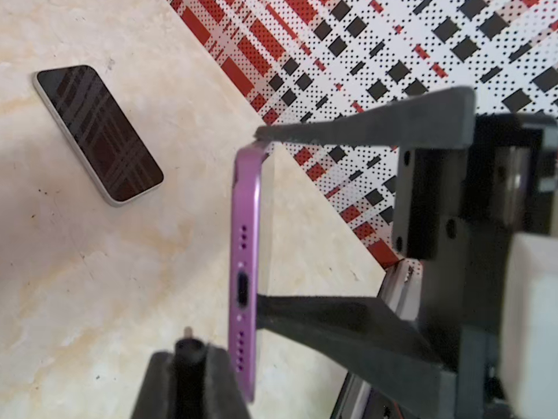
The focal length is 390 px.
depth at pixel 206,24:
63 cm
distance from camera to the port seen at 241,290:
12 cm
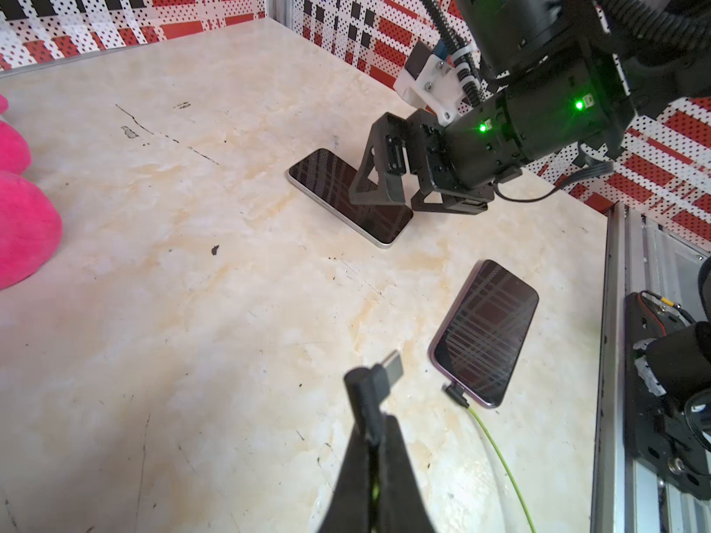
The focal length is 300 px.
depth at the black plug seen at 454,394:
25 cm
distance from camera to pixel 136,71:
42 cm
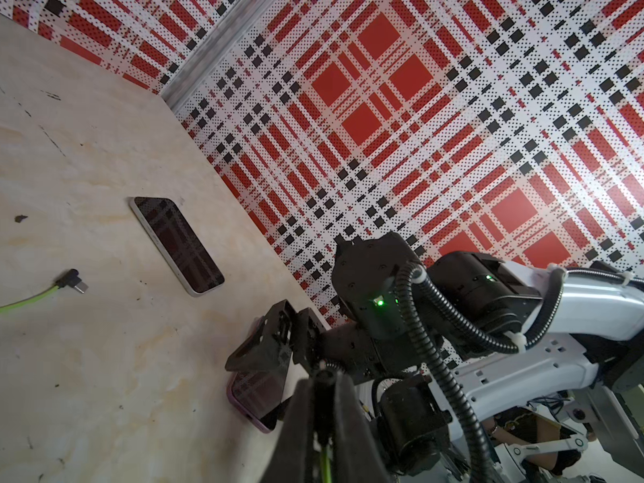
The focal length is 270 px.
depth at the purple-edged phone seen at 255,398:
32 cm
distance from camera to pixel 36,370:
18 cm
